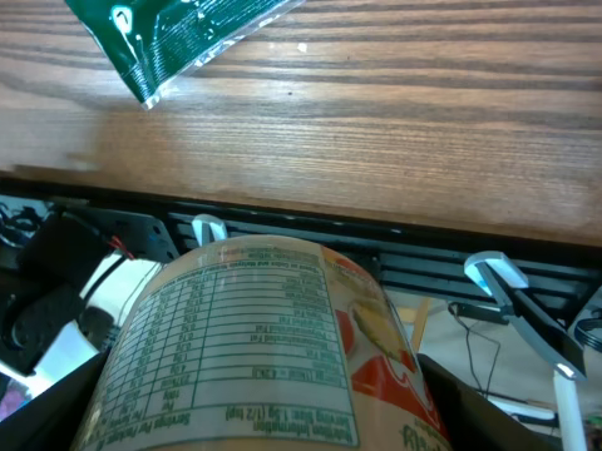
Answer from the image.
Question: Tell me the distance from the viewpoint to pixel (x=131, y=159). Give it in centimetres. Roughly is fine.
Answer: Depth: 32 centimetres.

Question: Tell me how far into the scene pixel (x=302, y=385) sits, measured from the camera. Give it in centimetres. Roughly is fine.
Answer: That's 6 centimetres.

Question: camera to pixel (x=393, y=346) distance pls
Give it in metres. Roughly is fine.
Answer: 0.08 metres, roughly.

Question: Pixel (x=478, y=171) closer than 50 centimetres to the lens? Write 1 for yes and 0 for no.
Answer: 1

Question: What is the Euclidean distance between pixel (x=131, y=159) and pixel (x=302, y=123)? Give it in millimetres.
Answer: Close to 154 millimetres.

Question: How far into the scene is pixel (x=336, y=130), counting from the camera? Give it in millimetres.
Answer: The depth is 249 millimetres.

